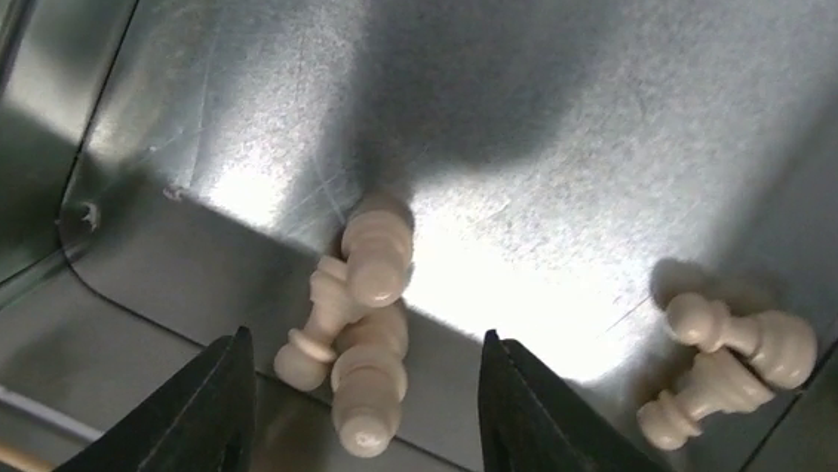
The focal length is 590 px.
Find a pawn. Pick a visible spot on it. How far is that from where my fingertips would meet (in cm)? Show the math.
Where the fingertips would meet: pixel (369, 368), depth ≈ 9.6 cm
Pawn: pixel (721, 385), depth ≈ 12.8 cm
Forward = object depth − fingertip depth = 12.8 − 9.6 = 3.2 cm
Right of the fingertips ≈ 7.8 cm
Down from the fingertips ≈ 1.5 cm
Straight-line distance = √(forward² + right² + down²) = √(3.2² + 7.8² + 1.5²) = 8.6 cm
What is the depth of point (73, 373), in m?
0.116
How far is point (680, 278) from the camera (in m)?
0.138
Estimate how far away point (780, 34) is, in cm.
12.6
